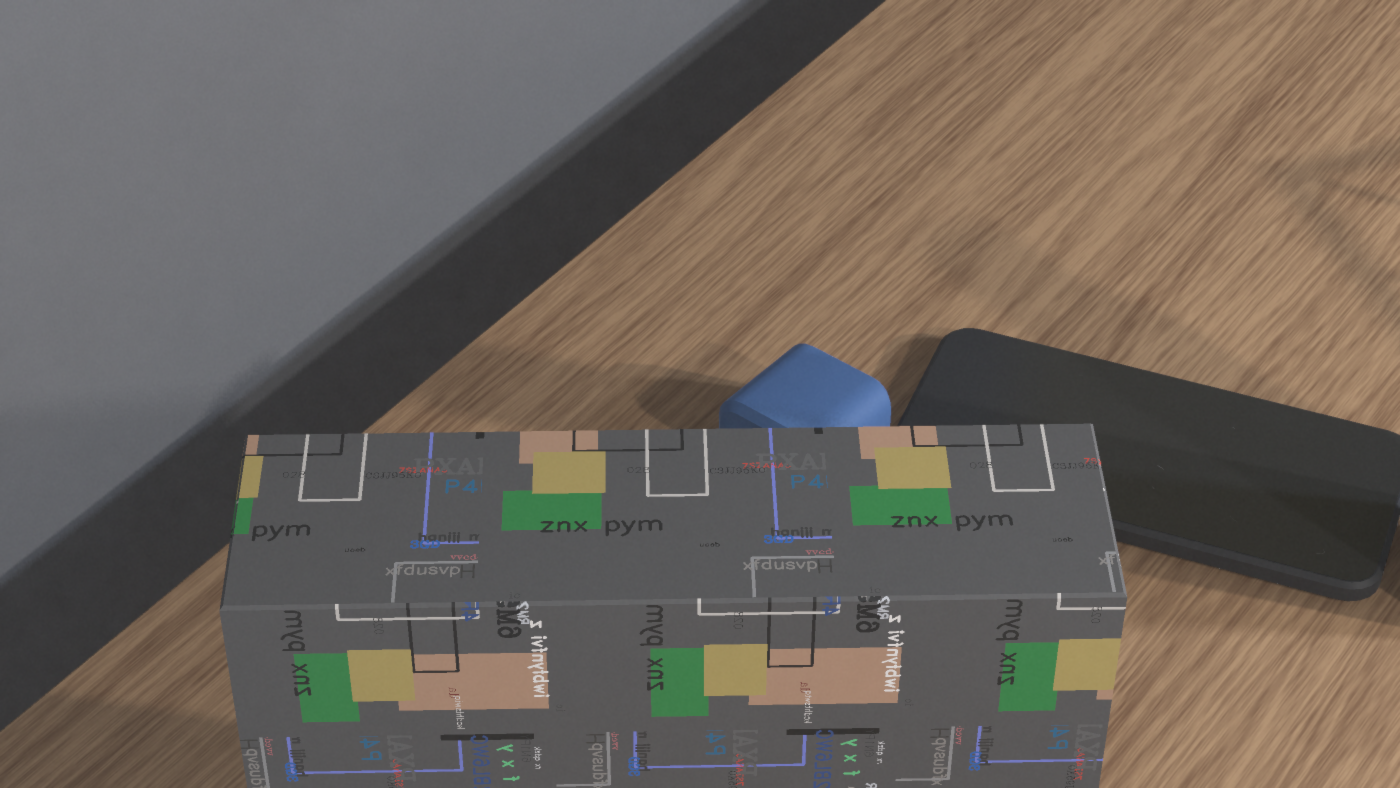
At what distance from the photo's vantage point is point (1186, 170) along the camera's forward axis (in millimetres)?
991

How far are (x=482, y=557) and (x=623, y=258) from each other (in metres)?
0.346

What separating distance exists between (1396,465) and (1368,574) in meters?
0.051

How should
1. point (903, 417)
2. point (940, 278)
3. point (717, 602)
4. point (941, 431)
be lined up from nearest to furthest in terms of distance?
point (717, 602)
point (941, 431)
point (903, 417)
point (940, 278)

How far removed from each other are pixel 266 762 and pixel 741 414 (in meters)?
0.257

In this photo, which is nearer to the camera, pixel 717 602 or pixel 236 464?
pixel 717 602

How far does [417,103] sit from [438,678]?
0.383 m

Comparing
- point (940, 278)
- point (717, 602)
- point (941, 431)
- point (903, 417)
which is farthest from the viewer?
point (940, 278)

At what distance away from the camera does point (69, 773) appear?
30.48 inches

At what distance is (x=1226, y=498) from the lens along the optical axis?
0.849m

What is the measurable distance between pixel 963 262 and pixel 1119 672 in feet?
0.641

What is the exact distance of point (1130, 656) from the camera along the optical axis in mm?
810

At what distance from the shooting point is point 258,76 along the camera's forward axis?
2.898 feet

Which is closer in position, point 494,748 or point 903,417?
point 494,748

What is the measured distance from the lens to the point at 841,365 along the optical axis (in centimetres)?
86.9

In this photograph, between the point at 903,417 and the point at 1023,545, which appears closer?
the point at 1023,545

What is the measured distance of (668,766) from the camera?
641 mm

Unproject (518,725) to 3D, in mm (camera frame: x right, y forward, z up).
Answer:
(-42, 631, -76)

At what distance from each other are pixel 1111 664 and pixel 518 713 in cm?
13.5

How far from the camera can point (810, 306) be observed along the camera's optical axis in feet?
3.057

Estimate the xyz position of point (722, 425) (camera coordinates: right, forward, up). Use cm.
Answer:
(0.7, 86.3, -1.0)

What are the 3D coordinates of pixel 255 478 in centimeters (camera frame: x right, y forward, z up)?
(-10.2, 63.5, -1.9)

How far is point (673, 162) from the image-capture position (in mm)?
1133
